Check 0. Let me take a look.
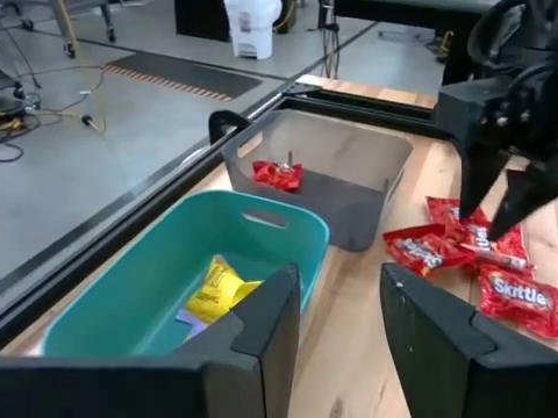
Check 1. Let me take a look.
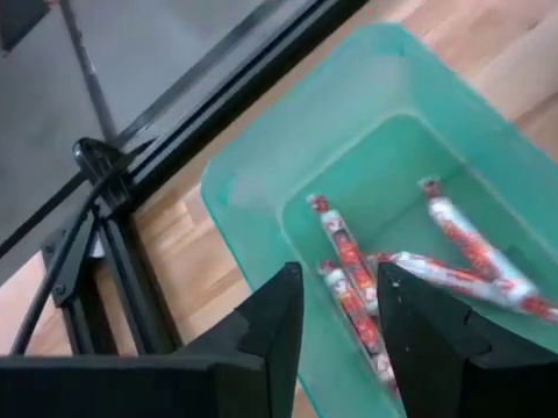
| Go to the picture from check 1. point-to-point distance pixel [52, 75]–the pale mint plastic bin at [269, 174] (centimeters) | 230.3 |
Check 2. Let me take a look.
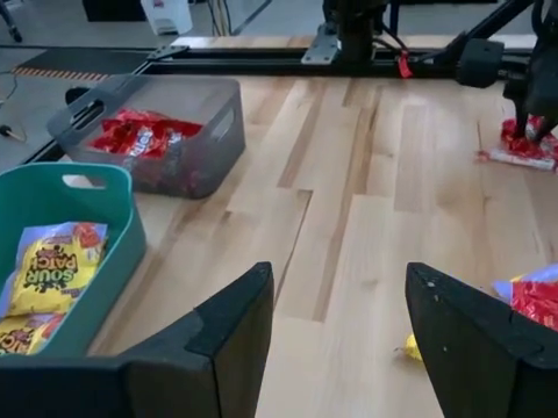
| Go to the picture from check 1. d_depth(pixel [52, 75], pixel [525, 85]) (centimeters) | 188.2 |
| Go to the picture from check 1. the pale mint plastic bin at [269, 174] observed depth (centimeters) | 23.0 |
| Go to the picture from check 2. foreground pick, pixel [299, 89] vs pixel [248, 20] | pixel [299, 89] |
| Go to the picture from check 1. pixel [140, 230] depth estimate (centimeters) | 30.6 |
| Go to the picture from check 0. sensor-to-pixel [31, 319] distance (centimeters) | 34.7 |
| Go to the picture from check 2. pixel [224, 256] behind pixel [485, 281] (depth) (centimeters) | 6.3 |
